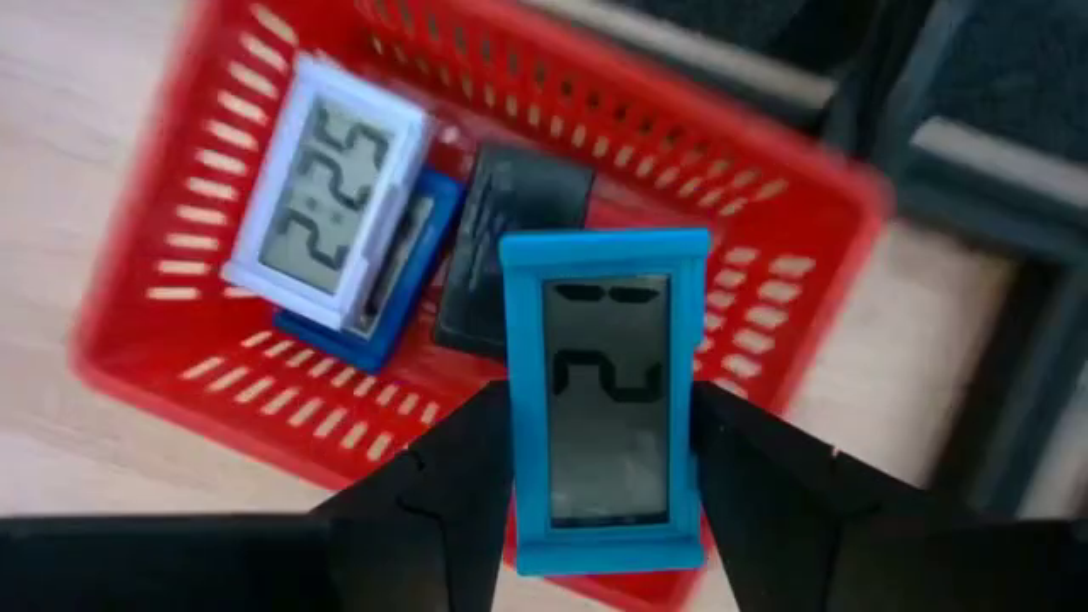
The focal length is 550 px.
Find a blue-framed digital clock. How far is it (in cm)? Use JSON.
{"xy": [602, 286], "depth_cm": 9.6}
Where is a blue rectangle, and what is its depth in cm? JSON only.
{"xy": [655, 254], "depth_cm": 9.4}
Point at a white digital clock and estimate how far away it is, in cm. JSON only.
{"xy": [352, 130], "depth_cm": 13.8}
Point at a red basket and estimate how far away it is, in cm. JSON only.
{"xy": [182, 351], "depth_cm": 14.2}
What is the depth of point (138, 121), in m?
0.177
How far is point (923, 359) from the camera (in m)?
0.187
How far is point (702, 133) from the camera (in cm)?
13.2
